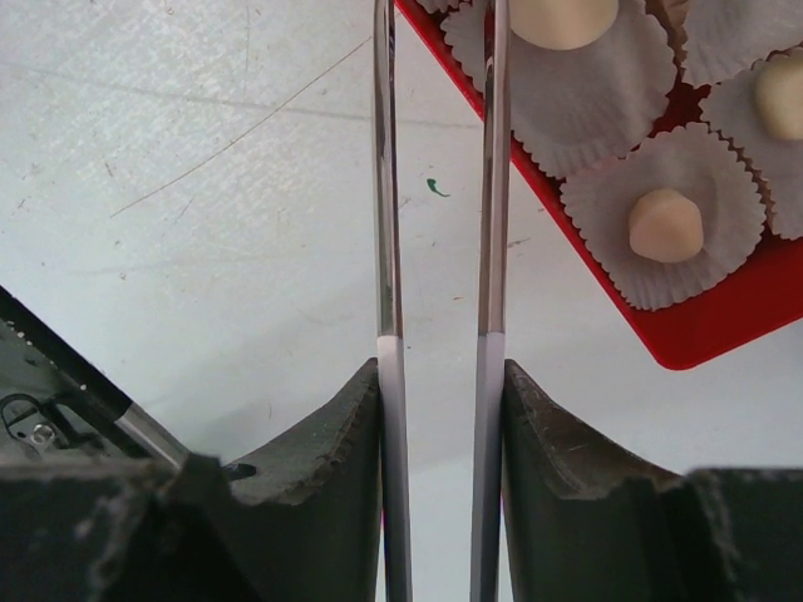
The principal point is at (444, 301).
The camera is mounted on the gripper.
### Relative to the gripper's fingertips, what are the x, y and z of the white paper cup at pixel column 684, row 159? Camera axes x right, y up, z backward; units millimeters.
(99, 76, -71)

